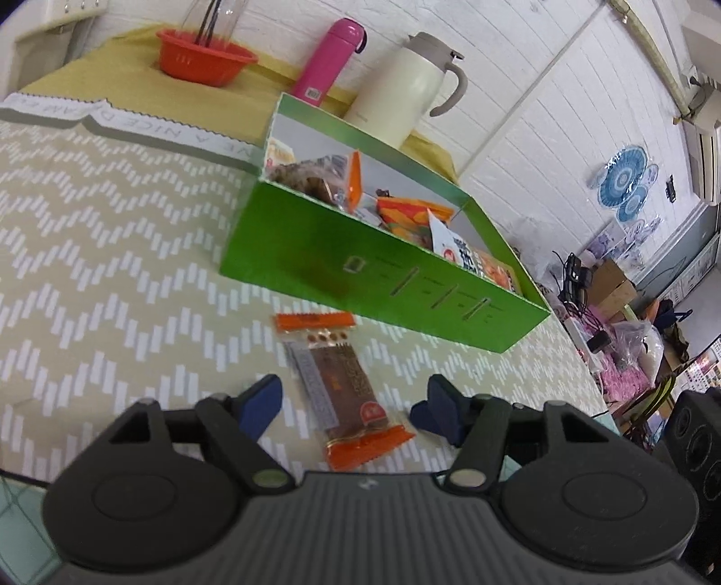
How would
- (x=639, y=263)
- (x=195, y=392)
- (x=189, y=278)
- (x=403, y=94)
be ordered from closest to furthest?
1. (x=195, y=392)
2. (x=189, y=278)
3. (x=403, y=94)
4. (x=639, y=263)

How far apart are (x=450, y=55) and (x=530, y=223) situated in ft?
2.350

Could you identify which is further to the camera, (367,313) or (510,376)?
(510,376)

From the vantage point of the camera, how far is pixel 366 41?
500 millimetres

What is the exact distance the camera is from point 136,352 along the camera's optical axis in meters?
0.126

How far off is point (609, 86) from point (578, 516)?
116.7 cm

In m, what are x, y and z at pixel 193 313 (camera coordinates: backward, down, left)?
(-0.159, 0.007, 0.094)

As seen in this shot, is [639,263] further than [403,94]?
Yes

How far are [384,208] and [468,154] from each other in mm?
667

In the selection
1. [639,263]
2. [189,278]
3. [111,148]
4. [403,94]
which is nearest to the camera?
[189,278]

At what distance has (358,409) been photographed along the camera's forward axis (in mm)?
174

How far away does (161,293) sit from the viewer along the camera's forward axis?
6.05 inches

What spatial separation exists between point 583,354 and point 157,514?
90.7 cm

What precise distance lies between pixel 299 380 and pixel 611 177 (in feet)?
4.453

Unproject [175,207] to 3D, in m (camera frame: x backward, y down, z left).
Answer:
(-0.200, -0.065, 0.137)

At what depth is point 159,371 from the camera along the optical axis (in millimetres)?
128

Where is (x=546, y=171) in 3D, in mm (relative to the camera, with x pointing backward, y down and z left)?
(-904, -406, -551)

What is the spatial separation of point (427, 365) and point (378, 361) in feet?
0.154

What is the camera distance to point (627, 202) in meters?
1.121

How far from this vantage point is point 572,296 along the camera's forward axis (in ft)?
3.598

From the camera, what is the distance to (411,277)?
0.710 feet

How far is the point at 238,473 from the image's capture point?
0.060m

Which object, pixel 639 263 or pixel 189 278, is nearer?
pixel 189 278
